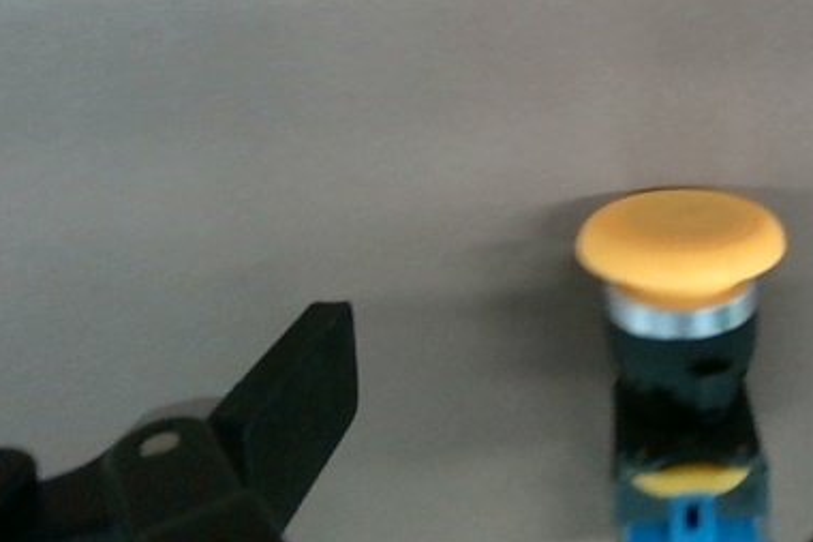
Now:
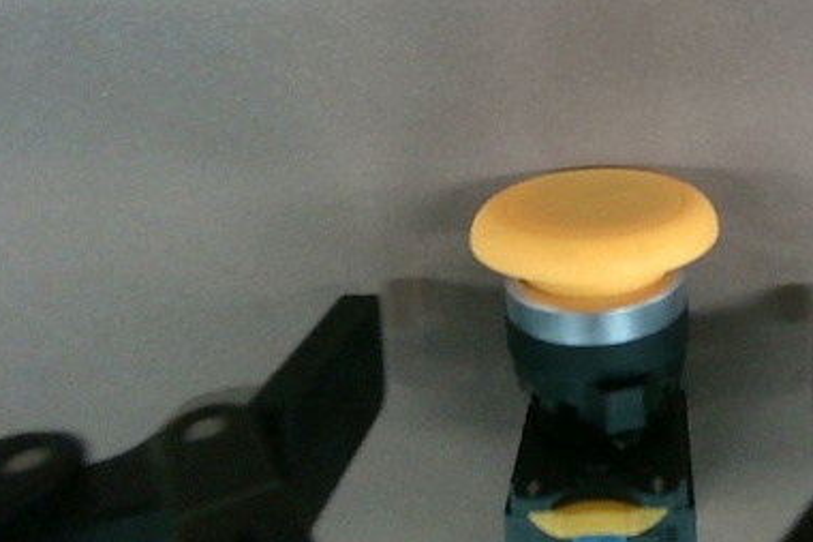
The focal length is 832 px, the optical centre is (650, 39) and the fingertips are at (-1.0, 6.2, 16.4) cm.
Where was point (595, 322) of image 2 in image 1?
[684, 320]
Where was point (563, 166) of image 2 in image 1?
[642, 184]
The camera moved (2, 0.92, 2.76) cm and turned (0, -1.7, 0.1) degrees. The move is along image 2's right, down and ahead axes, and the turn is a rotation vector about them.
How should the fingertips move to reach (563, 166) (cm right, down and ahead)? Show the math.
Match in image 1: (642, 184)
Lens distortion: small
With the camera's turn undone = (642, 184) rotated by (0, 1.7, -0.1) degrees = (667, 184)
Parallax in x = 667 - 563 = 104 px
Pixels from centre = 667 - 650 = 17 px
Depth = (focal length * move right - pixels from centre * move ahead) / parallax = (832 * 2 - 17 * 2.76) / 104 = (1664 - 46.92) / 104 = 1617.08 / 104 = 15.5 cm
Right of the camera = (x - centre x) * depth / focal length = (563 - 650) * 15.5 / 832 = -1.6 cm
Down from the camera = (y - centre y) * depth / focal length = (166 - 39) * 15.5 / 832 = 2.4 cm
Offset = (right, down, depth) - fingertips = (-1.6, 2.4, 15.5) - (-1.0, 6.2, 16.4) = (-0.6, -3.8, -0.9) cm
Between the fingers? no
